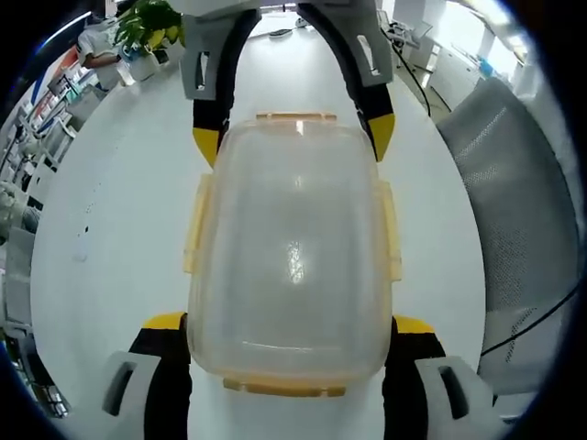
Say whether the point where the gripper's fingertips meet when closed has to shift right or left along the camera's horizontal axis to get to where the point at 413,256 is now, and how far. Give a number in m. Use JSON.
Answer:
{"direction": "right", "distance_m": 0.125}

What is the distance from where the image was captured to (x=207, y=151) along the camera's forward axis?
0.126m

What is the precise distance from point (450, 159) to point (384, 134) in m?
0.216

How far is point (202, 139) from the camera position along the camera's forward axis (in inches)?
4.63

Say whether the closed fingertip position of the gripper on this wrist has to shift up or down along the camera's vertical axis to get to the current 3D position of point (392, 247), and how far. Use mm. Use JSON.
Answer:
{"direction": "up", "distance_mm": 40}

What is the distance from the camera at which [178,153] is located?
222 mm

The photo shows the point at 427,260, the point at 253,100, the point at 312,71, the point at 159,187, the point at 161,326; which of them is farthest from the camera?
the point at 312,71

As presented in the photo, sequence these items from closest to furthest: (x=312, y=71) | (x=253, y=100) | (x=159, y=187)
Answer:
(x=159, y=187)
(x=253, y=100)
(x=312, y=71)

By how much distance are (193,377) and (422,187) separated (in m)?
0.328

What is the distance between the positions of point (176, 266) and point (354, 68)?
0.219 metres

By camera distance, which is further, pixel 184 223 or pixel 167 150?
pixel 167 150

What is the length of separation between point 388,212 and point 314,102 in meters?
0.232

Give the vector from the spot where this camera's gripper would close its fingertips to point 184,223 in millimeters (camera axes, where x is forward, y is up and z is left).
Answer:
(61, 54, 111)

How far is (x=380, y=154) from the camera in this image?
0.414ft

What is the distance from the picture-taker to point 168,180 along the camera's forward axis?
8.16 inches

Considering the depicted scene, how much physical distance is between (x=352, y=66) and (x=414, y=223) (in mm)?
165

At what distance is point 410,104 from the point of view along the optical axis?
0.840 ft

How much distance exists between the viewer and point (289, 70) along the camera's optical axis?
294 millimetres

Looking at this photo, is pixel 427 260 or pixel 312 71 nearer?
pixel 427 260

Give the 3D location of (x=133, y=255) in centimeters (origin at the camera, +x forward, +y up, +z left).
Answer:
(17.5, -3.4, 18.9)

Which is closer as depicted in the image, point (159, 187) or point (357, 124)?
point (159, 187)

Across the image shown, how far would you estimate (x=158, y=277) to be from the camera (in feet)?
0.545

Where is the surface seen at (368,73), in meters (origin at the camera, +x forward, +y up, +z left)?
(0.077, 0.086, -0.043)

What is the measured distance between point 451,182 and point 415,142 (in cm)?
7.8

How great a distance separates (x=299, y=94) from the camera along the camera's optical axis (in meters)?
0.255

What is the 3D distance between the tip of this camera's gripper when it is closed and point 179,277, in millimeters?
116

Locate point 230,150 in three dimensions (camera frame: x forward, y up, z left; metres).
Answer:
(0.122, 0.052, 0.042)
